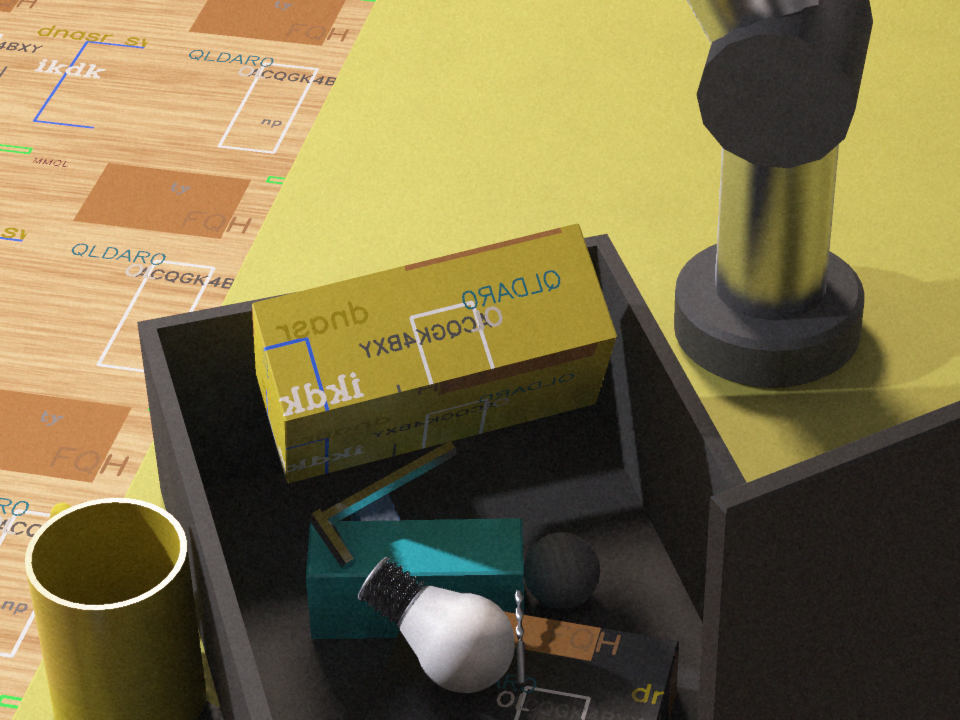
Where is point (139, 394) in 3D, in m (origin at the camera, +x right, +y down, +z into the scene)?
(-0.339, 0.034, 2.392)

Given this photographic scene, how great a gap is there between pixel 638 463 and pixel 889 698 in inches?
22.75

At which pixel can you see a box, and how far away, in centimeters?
(432, 351), 116.4 centimeters

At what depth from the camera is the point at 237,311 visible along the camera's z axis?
1268 millimetres

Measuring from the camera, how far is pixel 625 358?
4.247 feet

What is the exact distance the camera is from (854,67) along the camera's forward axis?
1.278 m

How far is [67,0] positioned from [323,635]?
1894mm

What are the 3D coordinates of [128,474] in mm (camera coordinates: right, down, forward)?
(-336, 110, 2300)

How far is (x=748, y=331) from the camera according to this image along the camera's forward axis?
4.539 feet

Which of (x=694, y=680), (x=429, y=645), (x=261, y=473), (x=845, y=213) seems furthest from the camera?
(x=845, y=213)

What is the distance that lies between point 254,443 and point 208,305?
1.192m

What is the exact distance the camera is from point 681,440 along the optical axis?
48.03 inches

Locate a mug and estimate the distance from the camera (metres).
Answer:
(120, 640), 1.138 metres

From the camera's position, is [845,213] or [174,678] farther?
[845,213]

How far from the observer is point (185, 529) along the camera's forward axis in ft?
3.969

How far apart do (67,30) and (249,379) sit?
1729mm

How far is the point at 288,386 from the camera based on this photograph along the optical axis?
115.2 cm

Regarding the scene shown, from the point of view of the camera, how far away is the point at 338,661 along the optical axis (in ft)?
4.038

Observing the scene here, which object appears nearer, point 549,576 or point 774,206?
point 549,576
